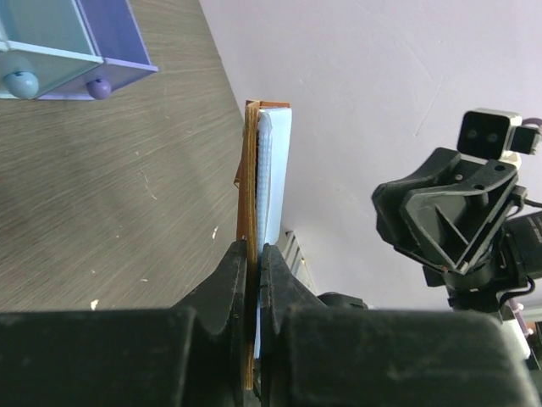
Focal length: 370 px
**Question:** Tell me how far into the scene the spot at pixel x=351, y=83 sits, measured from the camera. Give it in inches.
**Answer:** Close to 27.0 in.

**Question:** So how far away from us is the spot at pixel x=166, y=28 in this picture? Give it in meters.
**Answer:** 0.530 m, roughly.

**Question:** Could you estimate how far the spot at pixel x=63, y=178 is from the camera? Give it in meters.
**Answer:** Its depth is about 0.294 m.

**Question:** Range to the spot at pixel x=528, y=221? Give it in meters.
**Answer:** 0.342 m from the camera.

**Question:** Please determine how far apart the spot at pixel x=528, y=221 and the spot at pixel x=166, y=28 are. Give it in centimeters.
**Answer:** Estimated: 51.3 cm.

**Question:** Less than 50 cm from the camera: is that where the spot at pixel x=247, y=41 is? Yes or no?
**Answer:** No.

